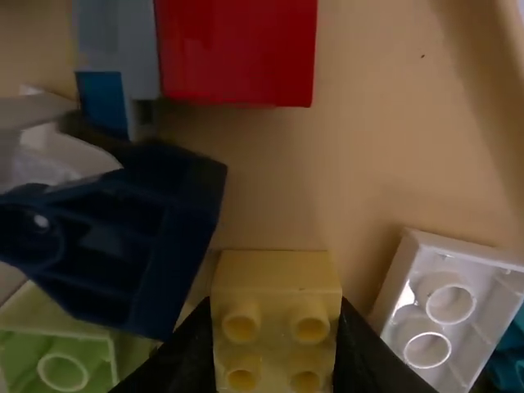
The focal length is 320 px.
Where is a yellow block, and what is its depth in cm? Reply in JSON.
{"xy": [277, 274], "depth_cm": 8.2}
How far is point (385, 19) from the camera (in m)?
0.072
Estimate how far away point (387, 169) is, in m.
0.085
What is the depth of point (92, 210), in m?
0.058
